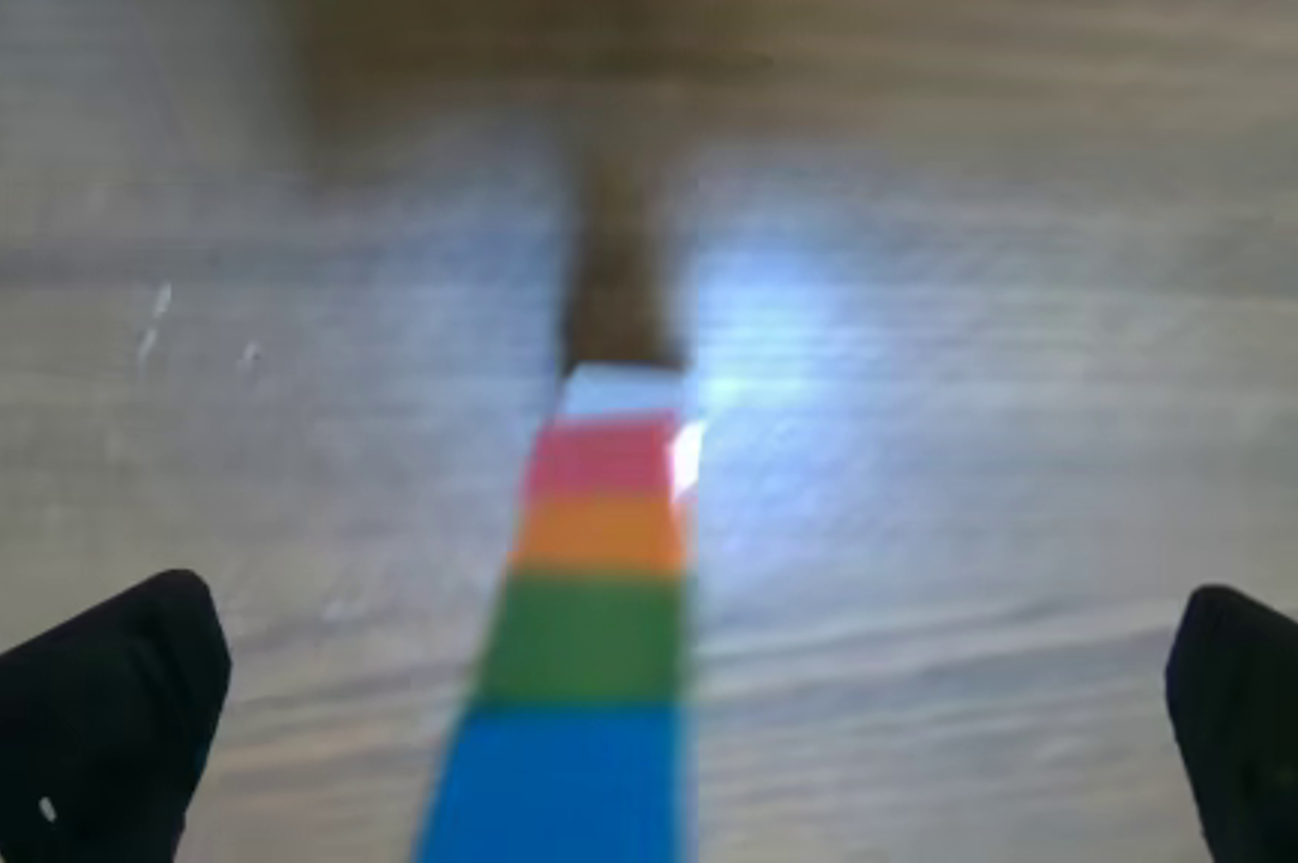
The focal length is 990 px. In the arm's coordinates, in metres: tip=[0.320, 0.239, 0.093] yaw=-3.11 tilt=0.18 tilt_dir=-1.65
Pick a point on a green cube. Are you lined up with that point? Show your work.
Green cube: at (589, 633)
Where the gripper would land: (692, 316)
Gap right in the image ≈ -0.013 m
Gap up in the image ≈ -0.014 m
Image right, in the arm's axes = (cos(yaw), sin(yaw)) = (cos(-3.11), sin(-3.11)) = (-1.000, -0.032)
Image up, in the arm's axes = (-sin(yaw), cos(yaw)) = (0.032, -1.000)
Move = gap right × image right + gap up × image up = -0.013 × (-1.000, -0.032) + (-0.014) × (0.032, -1.000) = (0.013, 0.014) m
Target = tip + move = (0.320, 0.239) + (0.013, 0.014) = (0.333, 0.253) m
Distance to move = √(0.013² + 0.014²) = 0.019 m
Lined up (within 0.02 m)? 0.019 < 0.02, so yes
